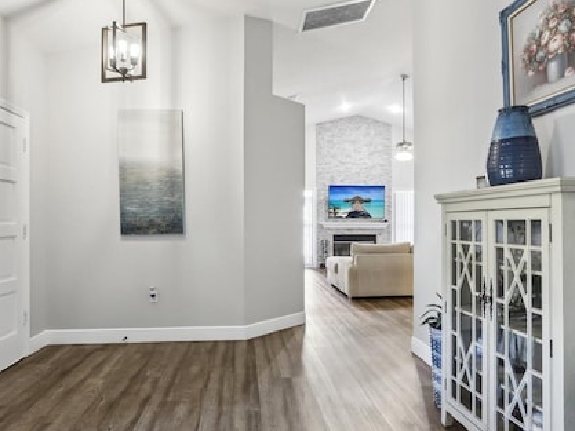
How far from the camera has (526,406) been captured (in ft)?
5.54

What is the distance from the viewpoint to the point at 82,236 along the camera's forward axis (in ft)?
13.2

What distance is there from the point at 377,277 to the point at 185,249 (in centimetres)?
309

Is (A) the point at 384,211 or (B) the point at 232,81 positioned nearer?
(B) the point at 232,81

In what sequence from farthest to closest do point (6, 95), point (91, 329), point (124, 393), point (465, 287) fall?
point (91, 329), point (6, 95), point (124, 393), point (465, 287)

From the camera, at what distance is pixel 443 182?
3.27 metres

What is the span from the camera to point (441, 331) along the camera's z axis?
2.43m

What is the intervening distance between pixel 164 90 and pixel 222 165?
2.86 ft

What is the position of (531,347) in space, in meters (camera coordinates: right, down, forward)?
(0.90, 0.49, 1.67)

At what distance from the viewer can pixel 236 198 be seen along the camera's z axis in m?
4.14

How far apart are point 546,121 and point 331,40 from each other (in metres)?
3.51

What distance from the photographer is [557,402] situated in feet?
5.01

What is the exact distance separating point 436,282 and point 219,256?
6.27 feet

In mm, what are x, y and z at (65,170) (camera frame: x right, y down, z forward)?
(-1999, -407, 4017)

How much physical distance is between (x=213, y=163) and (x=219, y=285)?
113 centimetres

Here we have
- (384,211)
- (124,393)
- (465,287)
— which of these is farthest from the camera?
(384,211)

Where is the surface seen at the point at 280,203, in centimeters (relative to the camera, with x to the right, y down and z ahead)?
(-7, -12, 447)

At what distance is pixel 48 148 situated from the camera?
4.01m

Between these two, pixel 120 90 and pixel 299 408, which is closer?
pixel 299 408

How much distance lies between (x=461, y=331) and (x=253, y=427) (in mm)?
1172

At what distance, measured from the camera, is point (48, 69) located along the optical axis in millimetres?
4016

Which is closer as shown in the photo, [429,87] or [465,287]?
[465,287]

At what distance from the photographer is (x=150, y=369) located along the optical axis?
327cm
